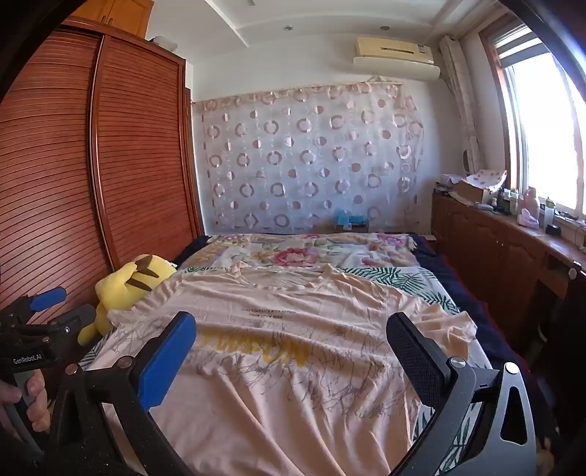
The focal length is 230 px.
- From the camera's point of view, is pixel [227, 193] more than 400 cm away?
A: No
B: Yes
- A
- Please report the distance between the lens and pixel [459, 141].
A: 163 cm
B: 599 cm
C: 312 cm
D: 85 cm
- A
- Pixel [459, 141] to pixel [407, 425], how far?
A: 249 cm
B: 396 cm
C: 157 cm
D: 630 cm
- A
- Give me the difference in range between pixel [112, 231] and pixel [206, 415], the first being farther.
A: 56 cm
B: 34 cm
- A
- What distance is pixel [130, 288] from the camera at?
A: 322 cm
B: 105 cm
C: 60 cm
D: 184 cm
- C
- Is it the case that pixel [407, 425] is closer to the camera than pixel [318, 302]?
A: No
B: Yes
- B
